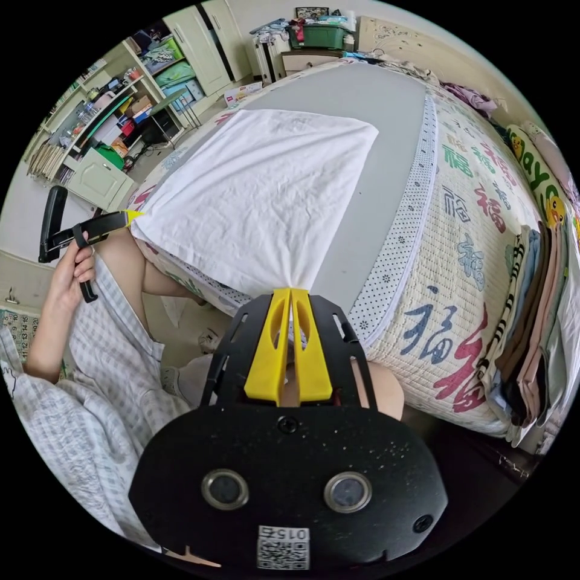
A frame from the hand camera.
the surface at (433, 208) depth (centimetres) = 20.8
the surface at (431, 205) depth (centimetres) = 20.9
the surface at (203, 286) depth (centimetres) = 25.9
